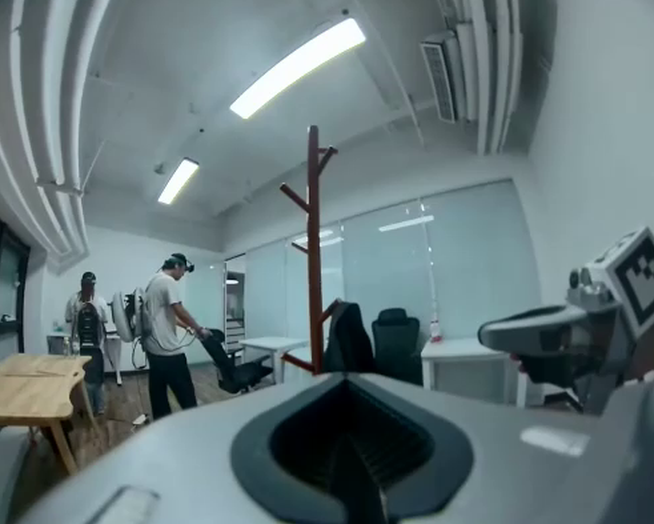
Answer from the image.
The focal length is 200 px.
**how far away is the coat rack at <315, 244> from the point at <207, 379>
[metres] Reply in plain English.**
Going straight from the point at <207, 379> to the coat rack at <315, 244> covers 3.929 metres.

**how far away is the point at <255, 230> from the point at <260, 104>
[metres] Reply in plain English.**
Going straight from the point at <260, 104> to the point at <255, 230> covers 2.794 metres.

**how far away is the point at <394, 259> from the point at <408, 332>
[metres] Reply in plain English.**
Going straight from the point at <408, 332> to the point at <394, 259> covers 0.898 metres.

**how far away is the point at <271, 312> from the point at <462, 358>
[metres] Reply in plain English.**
Going straight from the point at <462, 358> to the point at <271, 312> covers 2.944 metres.

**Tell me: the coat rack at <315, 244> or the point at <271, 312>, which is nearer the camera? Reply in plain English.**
Between the coat rack at <315, 244> and the point at <271, 312>, the one closer to the camera is the coat rack at <315, 244>.

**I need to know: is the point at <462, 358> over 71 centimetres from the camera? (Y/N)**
Y

